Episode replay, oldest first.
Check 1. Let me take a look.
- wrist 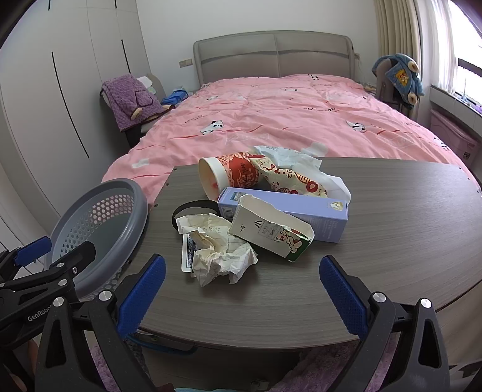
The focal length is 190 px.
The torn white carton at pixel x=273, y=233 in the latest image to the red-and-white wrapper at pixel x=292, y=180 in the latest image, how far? 7.9 cm
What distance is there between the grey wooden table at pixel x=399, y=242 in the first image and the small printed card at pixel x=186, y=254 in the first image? 27.3 cm
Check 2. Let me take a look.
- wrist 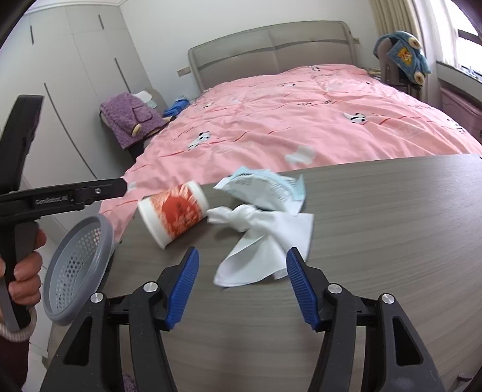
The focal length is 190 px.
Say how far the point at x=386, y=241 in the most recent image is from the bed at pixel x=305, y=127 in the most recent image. 42.2 cm
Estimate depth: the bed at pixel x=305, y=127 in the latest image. 50.1 cm
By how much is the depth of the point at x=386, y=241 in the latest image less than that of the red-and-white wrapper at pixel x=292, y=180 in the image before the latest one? 7.4 cm
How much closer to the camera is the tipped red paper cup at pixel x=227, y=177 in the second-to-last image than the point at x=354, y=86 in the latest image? 57.3 cm
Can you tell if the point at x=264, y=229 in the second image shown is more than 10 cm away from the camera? yes
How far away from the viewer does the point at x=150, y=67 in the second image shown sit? 192.5 cm
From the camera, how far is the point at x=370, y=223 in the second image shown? 18.0 cm
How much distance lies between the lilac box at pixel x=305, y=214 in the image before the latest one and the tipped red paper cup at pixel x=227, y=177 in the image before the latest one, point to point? 11.0 cm
